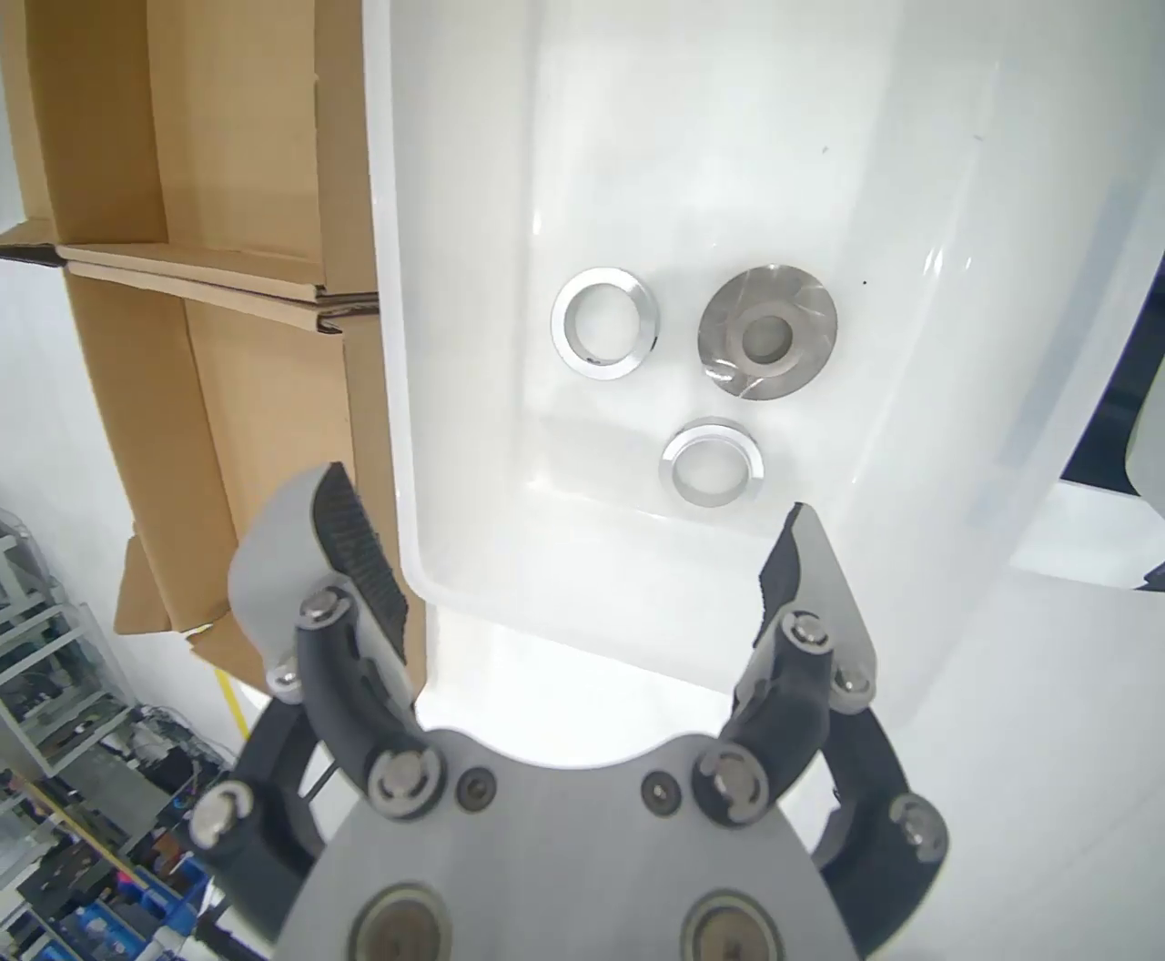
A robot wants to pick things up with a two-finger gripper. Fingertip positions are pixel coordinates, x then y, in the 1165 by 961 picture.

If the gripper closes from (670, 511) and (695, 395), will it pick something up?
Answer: Yes

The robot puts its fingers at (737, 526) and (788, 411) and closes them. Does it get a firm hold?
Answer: No

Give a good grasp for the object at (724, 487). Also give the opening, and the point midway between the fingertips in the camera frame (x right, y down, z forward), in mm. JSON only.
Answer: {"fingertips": [[641, 456], [787, 466]], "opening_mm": 71, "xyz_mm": [72, -13, 218]}

